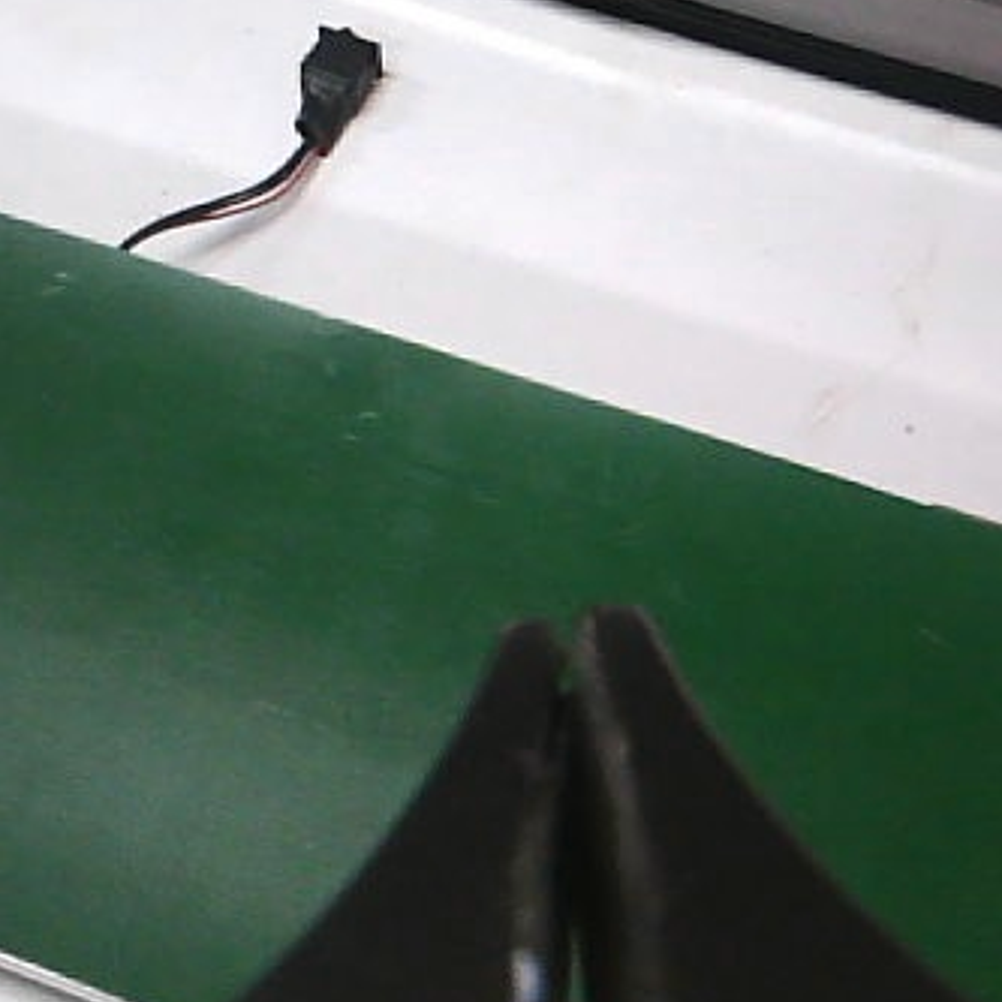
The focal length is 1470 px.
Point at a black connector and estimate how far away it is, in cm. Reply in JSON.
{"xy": [341, 70], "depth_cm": 45.4}
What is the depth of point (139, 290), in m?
0.34
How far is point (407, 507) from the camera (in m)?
0.32
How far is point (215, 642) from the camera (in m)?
0.30
